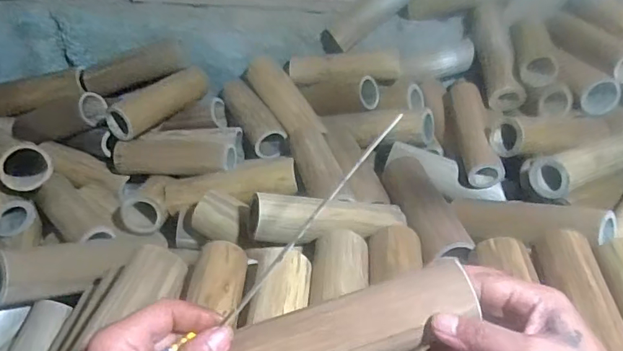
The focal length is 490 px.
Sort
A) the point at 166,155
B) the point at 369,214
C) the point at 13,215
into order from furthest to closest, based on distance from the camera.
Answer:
1. the point at 166,155
2. the point at 13,215
3. the point at 369,214

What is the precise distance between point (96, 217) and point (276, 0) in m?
0.455

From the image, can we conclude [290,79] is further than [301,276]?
Yes

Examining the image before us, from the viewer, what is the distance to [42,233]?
642 millimetres

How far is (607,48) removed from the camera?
0.712 meters

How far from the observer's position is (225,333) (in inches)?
13.09

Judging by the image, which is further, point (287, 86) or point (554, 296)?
point (287, 86)

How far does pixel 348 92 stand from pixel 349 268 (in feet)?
1.360

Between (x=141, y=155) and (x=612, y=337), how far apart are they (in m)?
0.609

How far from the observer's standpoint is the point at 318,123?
29.49 inches

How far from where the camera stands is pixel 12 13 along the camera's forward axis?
2.617 ft

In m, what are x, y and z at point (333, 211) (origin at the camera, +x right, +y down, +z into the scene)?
(0.024, 0.040, 0.547)

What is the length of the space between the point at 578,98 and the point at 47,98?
809 mm

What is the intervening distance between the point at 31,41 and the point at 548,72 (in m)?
0.797

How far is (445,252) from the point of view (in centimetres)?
49.4

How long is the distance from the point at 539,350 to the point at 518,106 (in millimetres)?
532

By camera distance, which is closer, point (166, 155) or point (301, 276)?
point (301, 276)

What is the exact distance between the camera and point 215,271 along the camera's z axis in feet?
1.486

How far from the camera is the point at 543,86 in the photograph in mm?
704

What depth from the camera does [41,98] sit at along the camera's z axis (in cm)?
78.7

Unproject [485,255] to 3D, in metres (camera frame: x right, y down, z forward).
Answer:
(0.157, 0.072, 0.444)

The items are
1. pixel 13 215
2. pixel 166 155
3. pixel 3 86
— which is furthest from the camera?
pixel 3 86

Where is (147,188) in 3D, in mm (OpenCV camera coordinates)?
(-222, 18, 669)
